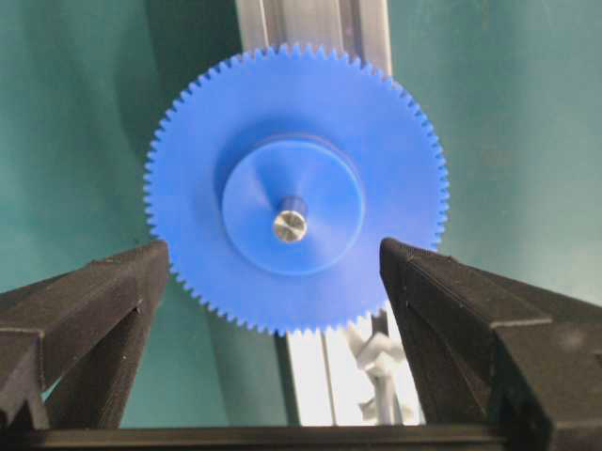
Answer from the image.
**Tell me the distance between the surface at x=307, y=322 and the surface at x=260, y=302. [centimetres]**
The surface at x=307, y=322 and the surface at x=260, y=302 sit about 1.8cm from each other.

**Where in the image can you see any shaft? If it isn't there, say "None".**
x=290, y=226

**What's the 3D distance the surface at x=347, y=148 to the surface at x=94, y=116, in centimetres?**
The real-world distance between the surface at x=347, y=148 and the surface at x=94, y=116 is approximately 15.3cm.

